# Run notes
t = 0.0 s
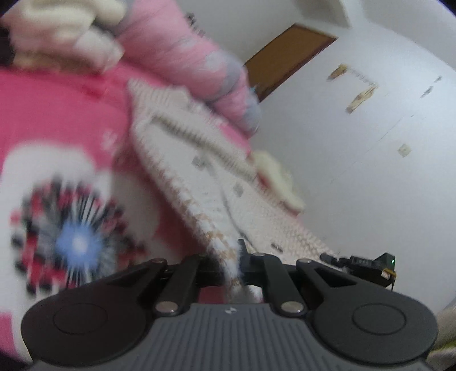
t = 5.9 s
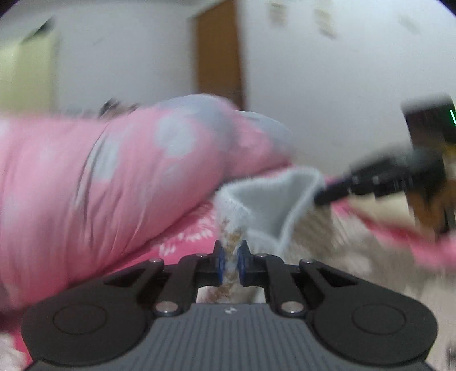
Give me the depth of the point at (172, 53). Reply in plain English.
Looking through the camera, the point at (172, 53) is about 2.03 m away.
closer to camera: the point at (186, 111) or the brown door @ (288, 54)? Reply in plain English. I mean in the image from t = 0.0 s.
Between the point at (186, 111) and the brown door @ (288, 54), the one more in the foreground is the point at (186, 111).
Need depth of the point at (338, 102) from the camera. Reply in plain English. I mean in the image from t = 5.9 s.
The range from the camera to the point at (338, 102) is 1.21 m.
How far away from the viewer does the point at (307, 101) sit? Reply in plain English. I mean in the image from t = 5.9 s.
The point at (307, 101) lies at roughly 1.39 m from the camera.
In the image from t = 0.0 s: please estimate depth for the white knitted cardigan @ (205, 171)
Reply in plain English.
The white knitted cardigan @ (205, 171) is at a depth of 0.41 m.
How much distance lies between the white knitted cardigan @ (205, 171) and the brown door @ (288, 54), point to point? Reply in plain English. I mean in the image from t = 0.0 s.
The distance from the white knitted cardigan @ (205, 171) to the brown door @ (288, 54) is 2.58 m.
